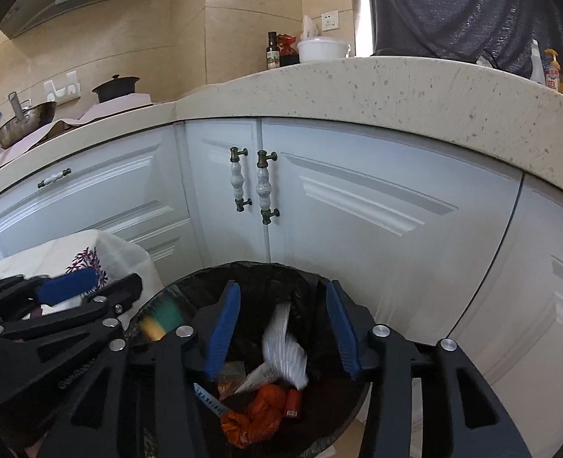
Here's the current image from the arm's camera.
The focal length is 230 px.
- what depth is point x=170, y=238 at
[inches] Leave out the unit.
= 28.4
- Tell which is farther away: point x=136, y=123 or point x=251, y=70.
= point x=251, y=70
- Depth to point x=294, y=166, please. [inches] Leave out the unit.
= 12.1
